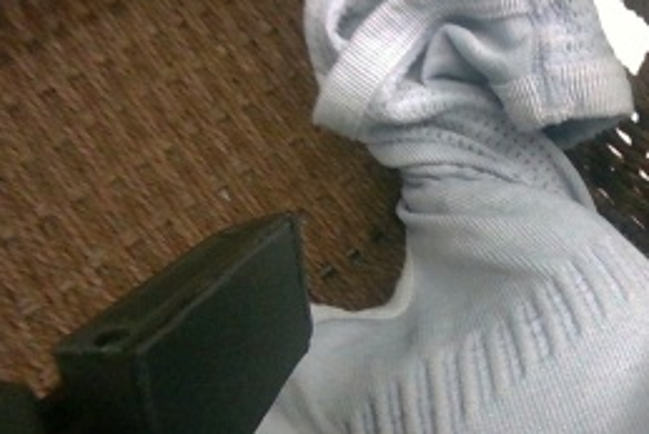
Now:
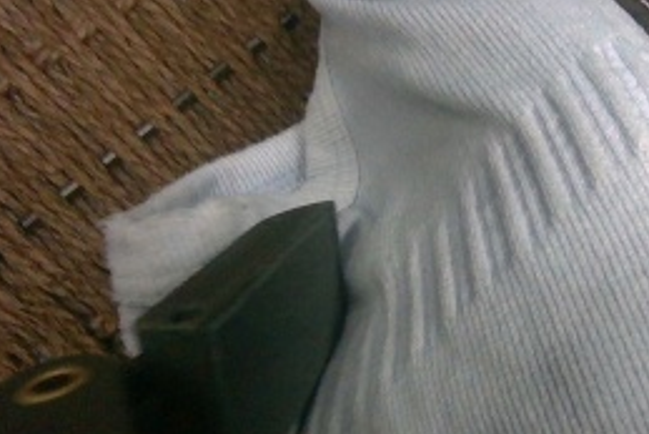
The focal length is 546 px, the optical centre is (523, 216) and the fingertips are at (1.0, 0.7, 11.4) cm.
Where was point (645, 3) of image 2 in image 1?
[631, 217]
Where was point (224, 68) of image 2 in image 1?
[330, 269]
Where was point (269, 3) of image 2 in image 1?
[363, 224]
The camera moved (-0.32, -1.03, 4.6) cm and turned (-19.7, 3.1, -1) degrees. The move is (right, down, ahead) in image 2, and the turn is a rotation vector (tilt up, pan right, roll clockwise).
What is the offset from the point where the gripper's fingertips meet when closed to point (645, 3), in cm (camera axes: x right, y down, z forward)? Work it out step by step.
Same point in image 1: (631, 217)
Lens distortion: small
Without the rotation = (631, 217) rotated by (19.7, -3.1, 1) degrees = (608, 24)
Disparity in x = 608 - 645 = -37 px
Pixels from centre = 608 - 523 = 85 px
Depth = (focal length * move right - pixels from centre * move ahead) / disparity = (546 * (-0.32) - 85 * 4.6) / (-37) = (-174.72 - 391) / (-37) = -565.72 / (-37) = 15.3 cm
Right of the camera = (x - centre x) * depth / focal length = (645 - 523) * 15.3 / 546 = 3.4 cm
Down from the camera = (y - centre y) * depth / focal length = (3 - 216) * 15.3 / 546 = -6.0 cm
From the fingertips = (right, down, depth) - fingertips = (3.4, -6.0, 15.3) - (1.0, 0.7, 11.4) = (2.4, -6.7, 3.9) cm
Between the fingers? no
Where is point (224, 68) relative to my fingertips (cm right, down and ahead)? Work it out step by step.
Same point in image 1: (330, 269)
Lens distortion: small
Without the rotation = (330, 269) rotated by (19.7, -3.1, 1) degrees = (291, 73)
Disparity in x = 291 - 224 = 67 px
Pixels from centre = 291 - 523 = -232 px
Depth = (focal length * move right - pixels from centre * move ahead) / disparity = (546 * (-0.32) - (-232) * 4.6) / 67 = (-174.72 - (-1067.2)) / 67 = 892.48 / 67 = 13.3 cm
Right of the camera = (x - centre x) * depth / focal length = (224 - 523) * 13.3 / 546 = -7.3 cm
Down from the camera = (y - centre y) * depth / focal length = (68 - 216) * 13.3 / 546 = -3.6 cm
From the fingertips = (right, down, depth) - fingertips = (-7.3, -3.6, 13.3) - (1.0, 0.7, 11.4) = (-8.3, -4.3, 1.9) cm
Between the fingers? no
